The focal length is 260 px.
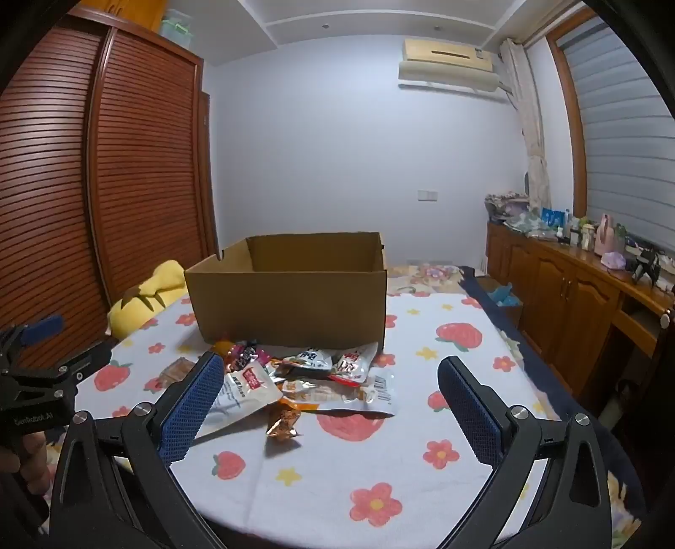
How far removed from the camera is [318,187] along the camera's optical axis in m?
2.12

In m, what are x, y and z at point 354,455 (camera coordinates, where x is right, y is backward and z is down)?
(0.023, -0.206, 0.167)

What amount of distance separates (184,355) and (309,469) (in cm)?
27.6

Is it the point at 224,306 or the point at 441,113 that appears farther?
the point at 441,113

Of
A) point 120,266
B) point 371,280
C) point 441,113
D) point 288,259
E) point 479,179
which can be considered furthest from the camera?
point 479,179

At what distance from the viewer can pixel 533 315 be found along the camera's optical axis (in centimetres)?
130.5

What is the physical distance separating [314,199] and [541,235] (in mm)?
1800

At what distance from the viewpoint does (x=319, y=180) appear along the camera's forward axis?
6.875 feet

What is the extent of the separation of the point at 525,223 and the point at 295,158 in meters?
1.91

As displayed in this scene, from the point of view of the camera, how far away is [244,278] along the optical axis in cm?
34.3

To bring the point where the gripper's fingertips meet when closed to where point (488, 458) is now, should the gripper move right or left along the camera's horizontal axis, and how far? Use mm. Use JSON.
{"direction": "right", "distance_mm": 48}

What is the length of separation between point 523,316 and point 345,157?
6.071 ft

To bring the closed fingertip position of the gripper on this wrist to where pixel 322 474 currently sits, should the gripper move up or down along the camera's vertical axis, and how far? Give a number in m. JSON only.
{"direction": "down", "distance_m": 0.139}

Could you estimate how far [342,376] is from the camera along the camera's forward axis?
29.6cm

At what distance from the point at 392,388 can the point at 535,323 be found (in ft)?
5.25

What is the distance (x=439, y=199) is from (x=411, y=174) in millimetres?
320

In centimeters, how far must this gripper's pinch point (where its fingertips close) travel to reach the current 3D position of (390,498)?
15.8

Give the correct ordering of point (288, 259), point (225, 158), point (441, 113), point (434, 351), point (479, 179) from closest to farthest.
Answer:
1. point (434, 351)
2. point (288, 259)
3. point (441, 113)
4. point (479, 179)
5. point (225, 158)

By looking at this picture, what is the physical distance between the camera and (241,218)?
2.30 m

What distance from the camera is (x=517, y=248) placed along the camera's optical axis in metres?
1.50

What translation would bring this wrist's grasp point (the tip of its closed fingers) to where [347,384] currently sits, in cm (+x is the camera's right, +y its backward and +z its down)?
(1.8, -13.7, 7.7)

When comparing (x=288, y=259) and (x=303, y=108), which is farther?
(x=303, y=108)

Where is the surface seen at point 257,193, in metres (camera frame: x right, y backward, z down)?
(-0.655, -2.198, -0.780)

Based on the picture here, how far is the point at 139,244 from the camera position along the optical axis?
2.828 feet

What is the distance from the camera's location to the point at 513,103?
1.52 m

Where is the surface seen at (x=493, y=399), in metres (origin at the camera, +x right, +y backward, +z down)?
(0.054, -0.067, 0.040)

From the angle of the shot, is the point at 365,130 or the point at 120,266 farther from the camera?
the point at 365,130
